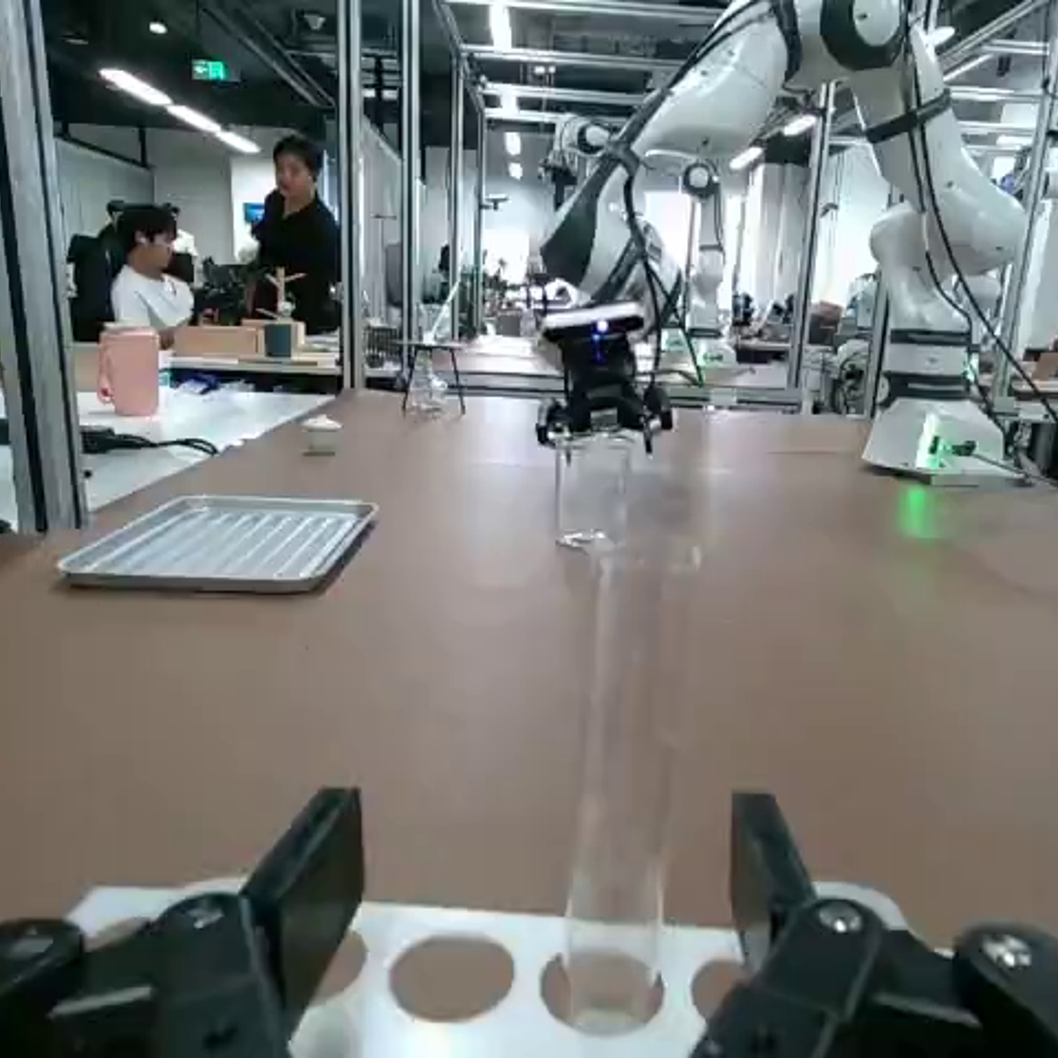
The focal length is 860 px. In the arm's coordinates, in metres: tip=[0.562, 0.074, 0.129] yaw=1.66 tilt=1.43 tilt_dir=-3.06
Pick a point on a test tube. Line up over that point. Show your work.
Test tube: pixel (642, 578)
Where the gripper would land: (546, 965)
Gap right in the picture ≈ 0.014 m
Gap up in the picture ≈ -0.004 m
Picture right, in the arm's axes = (cos(yaw), sin(yaw)) = (cos(1.66), sin(1.66)) = (-0.089, 0.996)
Picture up, in the arm's axes = (-sin(yaw), cos(yaw)) = (-0.996, -0.089)
Move = gap right × picture right + gap up × picture up = 0.014 × (-0.089, 0.996) + (-0.004) × (-0.996, -0.089) = (0.003, 0.014) m
Target = tip + move = (0.562, 0.074) + (0.003, 0.014) = (0.565, 0.088) m
Length of the move = √(0.003² + 0.014²) = 0.014 m
Already lined up (within 0.02 m)? 0.014 < 0.02, so yes
